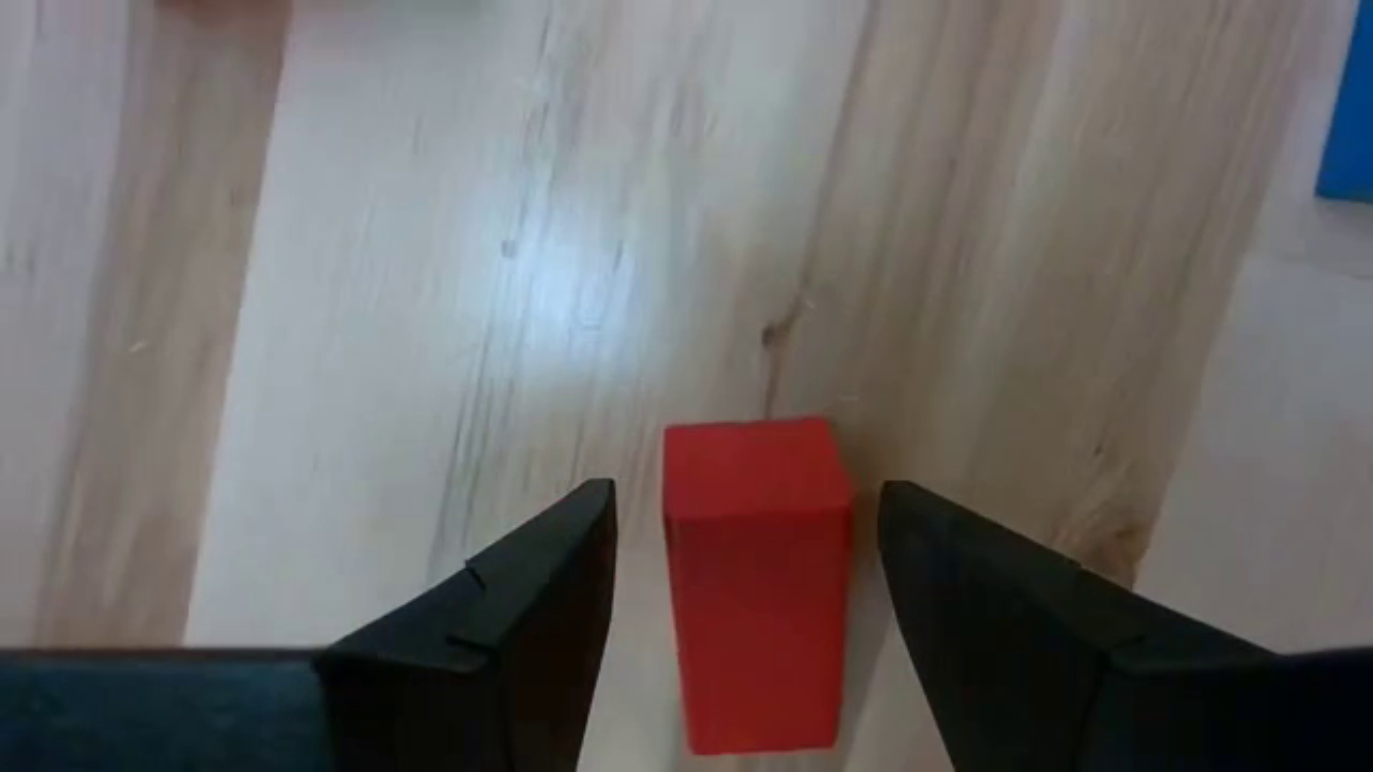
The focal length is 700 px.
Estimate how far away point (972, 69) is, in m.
0.124
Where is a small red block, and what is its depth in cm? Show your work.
Position in the image: (751, 562)
Edges: (672, 591), (847, 581)
Size in the image = √((847 - 672)² + (591 - 581)²) = 175 px
Actual size ≈ 2.9 cm
Depth = focal length × actual size / size in the image = 700 × 2.9 / 175 = 11.6 cm
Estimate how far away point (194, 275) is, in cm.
12.8
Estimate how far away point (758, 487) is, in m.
0.112
